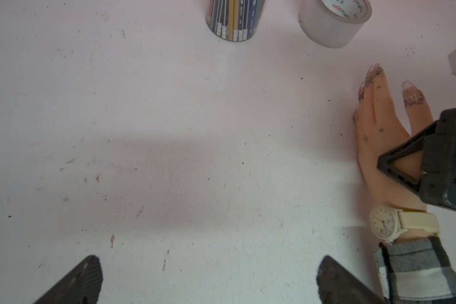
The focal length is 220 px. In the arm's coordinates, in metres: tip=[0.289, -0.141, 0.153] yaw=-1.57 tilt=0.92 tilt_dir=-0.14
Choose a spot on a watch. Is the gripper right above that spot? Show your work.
Watch: at (392, 221)
Spot straight below the gripper: (180, 261)
Offset right in the picture ≈ 0.198 m
Offset up in the picture ≈ 0.032 m
Picture right, in the arm's axes = (cos(yaw), sin(yaw)) = (cos(-1.57), sin(-1.57)) = (0.001, -1.000)
Picture up, in the arm's axes = (-sin(yaw), cos(yaw)) = (1.000, 0.001)
Move = offset right · picture right + offset up · picture up = 0.198 · (0.001, -1.000) + 0.032 · (1.000, 0.001) = (0.032, -0.198) m
New position = tip + move = (0.289, -0.141) + (0.032, -0.198) = (0.321, -0.339) m
Length of the move = √(0.032² + (-0.198)²) = 0.201 m
Lined up (within 0.02 m)? 0.201 ≥ 0.02, so no
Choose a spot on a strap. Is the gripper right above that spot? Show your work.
Strap: at (414, 219)
Spot straight below the gripper: (180, 261)
Offset right in the picture ≈ 0.211 m
Offset up in the picture ≈ 0.032 m
Picture right, in the arm's axes = (cos(yaw), sin(yaw)) = (cos(-1.57), sin(-1.57)) = (0.001, -1.000)
Picture up, in the arm's axes = (-sin(yaw), cos(yaw)) = (1.000, 0.001)
Move = offset right · picture right + offset up · picture up = 0.211 · (0.001, -1.000) + 0.032 · (1.000, 0.001) = (0.032, -0.211) m
New position = tip + move = (0.289, -0.141) + (0.032, -0.211) = (0.321, -0.352) m
Length of the move = √(0.032² + (-0.211)²) = 0.213 m
Lined up (within 0.02 m)? 0.213 ≥ 0.02, so no
